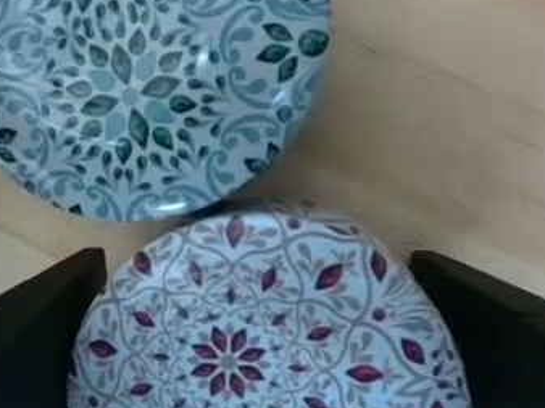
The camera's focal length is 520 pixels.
(1) Give me the side offset to the green-patterned lid at (136, 39), measured from the fingertips.
Solution: Left: 0.8 inches
(2) Say how far the tool tip is from the maroon-patterned lid at (266, 345).
Solution: 1.4 inches
